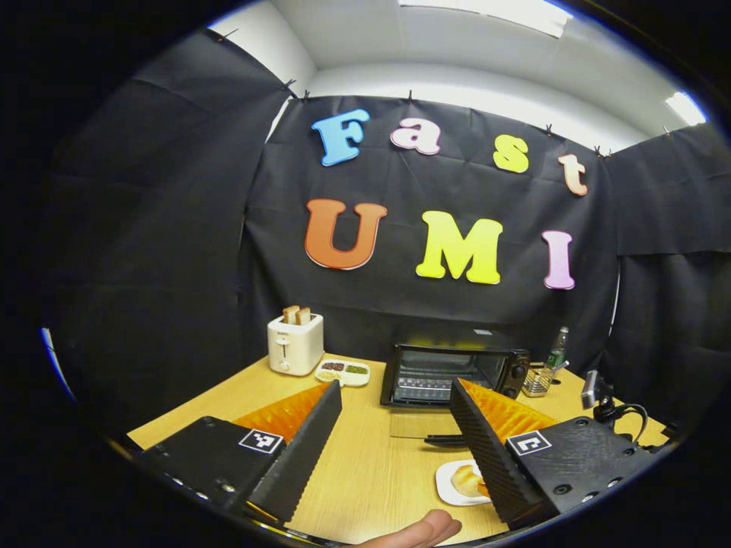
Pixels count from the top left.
Give me the depth of the open oven at <452, 373>. Use a full sentence.
The camera is separated from the open oven at <452, 373> by 563 millimeters.
Need depth of the point at <308, 294> from the camera. Use a full sentence.
From the viewpoint of this photo, the point at <308, 294> is 867 millimeters away.
Looking at this photo, would you say the point at <406, 96> is nearer to the camera than the point at <530, 422>?
No
How far are the open oven at <452, 373> and the point at <530, 422> from each other? Use a full sentence.
From the open oven at <452, 373> to the point at <530, 422> it is 566 millimeters.
